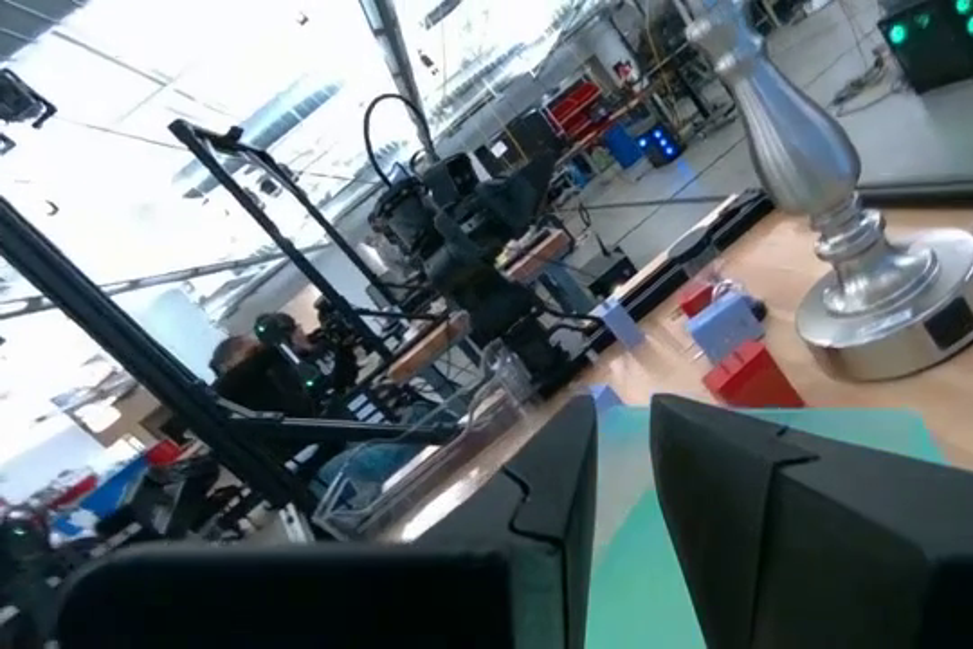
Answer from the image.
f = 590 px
Question: Am I, at my fingertips, closer than 100mm to the red block at [746, 381]? Yes or no?
Answer: no

